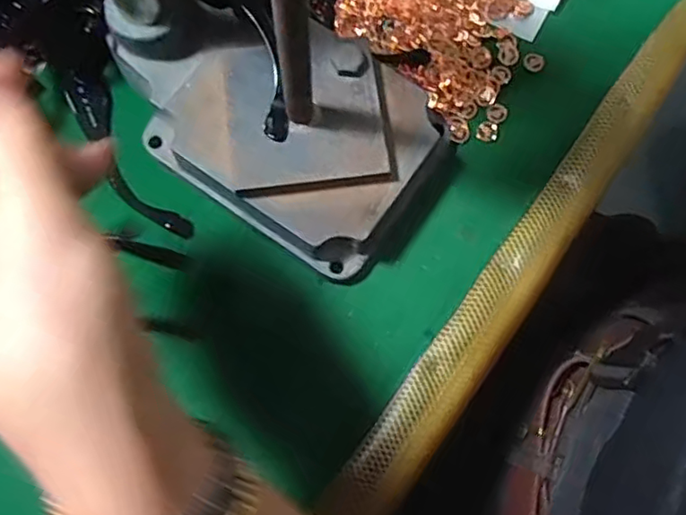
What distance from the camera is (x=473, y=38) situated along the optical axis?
35.2 cm

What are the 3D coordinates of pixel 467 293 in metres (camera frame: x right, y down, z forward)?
(0.069, 0.020, 0.317)

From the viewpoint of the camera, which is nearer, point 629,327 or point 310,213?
point 310,213

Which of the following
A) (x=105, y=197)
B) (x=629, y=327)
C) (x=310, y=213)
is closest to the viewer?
(x=310, y=213)

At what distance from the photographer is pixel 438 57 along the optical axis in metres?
0.34

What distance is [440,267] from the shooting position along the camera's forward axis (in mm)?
321

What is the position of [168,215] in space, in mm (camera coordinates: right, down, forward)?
(-96, -23, 318)

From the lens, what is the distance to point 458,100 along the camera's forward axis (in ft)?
1.12

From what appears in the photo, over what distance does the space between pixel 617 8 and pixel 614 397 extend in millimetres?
243

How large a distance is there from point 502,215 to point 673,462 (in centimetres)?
15.3

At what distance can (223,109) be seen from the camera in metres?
0.30

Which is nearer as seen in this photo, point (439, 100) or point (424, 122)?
point (424, 122)

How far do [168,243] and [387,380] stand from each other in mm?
140

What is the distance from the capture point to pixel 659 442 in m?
0.31

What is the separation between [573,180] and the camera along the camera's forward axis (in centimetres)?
33.7

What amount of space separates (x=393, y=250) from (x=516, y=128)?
106 millimetres

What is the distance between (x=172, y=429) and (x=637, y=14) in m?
0.37

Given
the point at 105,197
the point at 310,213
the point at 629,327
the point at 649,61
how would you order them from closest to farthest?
the point at 310,213, the point at 105,197, the point at 649,61, the point at 629,327

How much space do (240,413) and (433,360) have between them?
0.10 m

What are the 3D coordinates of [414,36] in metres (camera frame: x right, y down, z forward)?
(0.043, -0.133, 0.348)

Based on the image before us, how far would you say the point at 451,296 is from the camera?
0.32 metres

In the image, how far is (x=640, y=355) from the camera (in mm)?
350

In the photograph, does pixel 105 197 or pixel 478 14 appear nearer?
pixel 105 197
